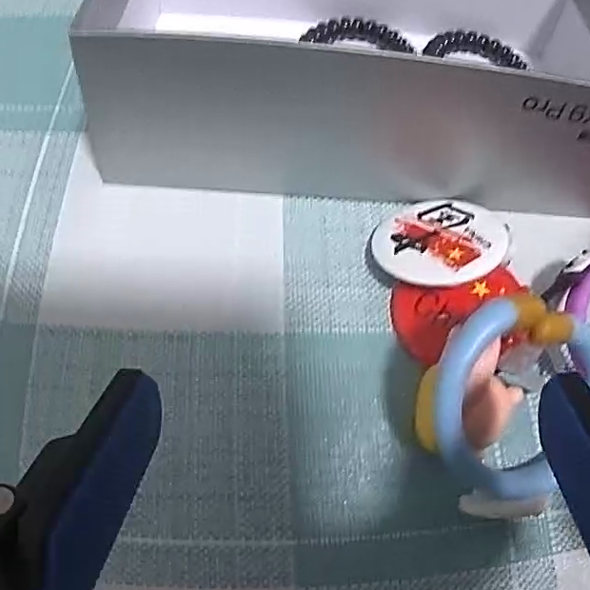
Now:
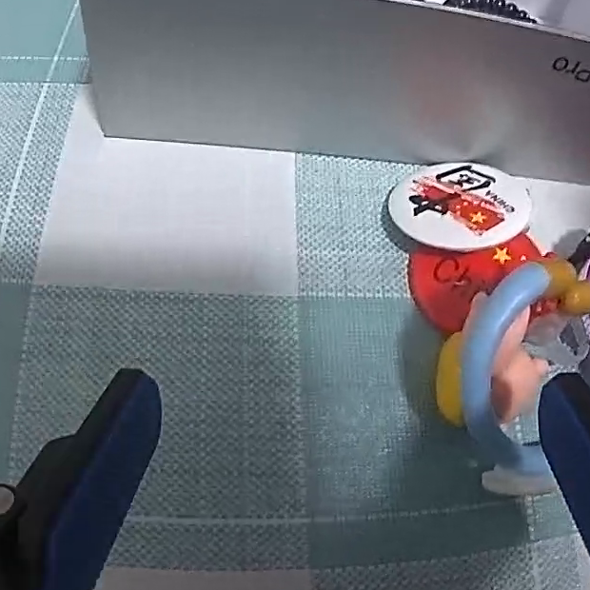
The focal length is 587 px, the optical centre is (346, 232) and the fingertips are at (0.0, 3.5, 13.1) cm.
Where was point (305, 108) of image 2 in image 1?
[290, 151]
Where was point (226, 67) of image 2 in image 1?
[213, 117]
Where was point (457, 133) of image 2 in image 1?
[437, 172]
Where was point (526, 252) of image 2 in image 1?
[505, 285]
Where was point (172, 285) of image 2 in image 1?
[166, 324]
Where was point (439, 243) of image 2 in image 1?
[418, 279]
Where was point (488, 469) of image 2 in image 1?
[465, 493]
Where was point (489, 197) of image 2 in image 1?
[467, 233]
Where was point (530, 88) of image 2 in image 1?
[506, 126]
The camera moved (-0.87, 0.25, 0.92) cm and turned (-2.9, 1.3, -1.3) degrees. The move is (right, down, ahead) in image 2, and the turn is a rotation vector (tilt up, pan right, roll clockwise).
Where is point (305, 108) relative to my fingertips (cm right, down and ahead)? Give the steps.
Same point in image 1: (290, 151)
Lens distortion: small
With the camera's turn undone = (290, 151) rotated by (2.9, -1.3, 1.3) degrees = (278, 119)
Disparity in x = 278 - 305 = -27 px
Pixels from centre = 278 - 346 = -68 px
Depth = (focal length · move right - pixels from centre · move ahead) / disparity = (587 · (-0.87) - (-68) · 0.92) / (-27) = (-510.69 - (-62.56)) / (-27) = -448.13 / (-27) = 16.6 cm
Right of the camera = (x - centre x) · depth / focal length = (305 - 346) · 16.6 / 587 = -1.2 cm
Down from the camera = (y - centre y) · depth / focal length = (108 - 232) · 16.6 / 587 = -3.5 cm
Offset = (right, down, depth) - fingertips = (-1.2, -3.5, 16.6) - (0.0, 3.5, 13.1) = (-1.2, -7.0, 3.5) cm
Would the fingertips close on that exact spot? no
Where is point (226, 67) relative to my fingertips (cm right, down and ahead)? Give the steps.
Same point in image 1: (213, 117)
Lens distortion: small
With the camera's turn undone = (213, 117) rotated by (2.9, -1.3, 1.3) degrees = (200, 82)
Disparity in x = 200 - 226 = -26 px
Pixels from centre = 200 - 346 = -146 px
Depth = (focal length · move right - pixels from centre · move ahead) / disparity = (587 · (-0.87) - (-146) · 0.92) / (-26) = (-510.69 - (-134.32)) / (-26) = -376.37 / (-26) = 14.5 cm
Right of the camera ≈ -3.1 cm
Down from the camera ≈ -4.3 cm
Offset = (right, down, depth) - fingertips = (-3.1, -4.3, 14.5) - (0.0, 3.5, 13.1) = (-3.1, -7.8, 1.4) cm
Would the fingertips close on that exact spot? no
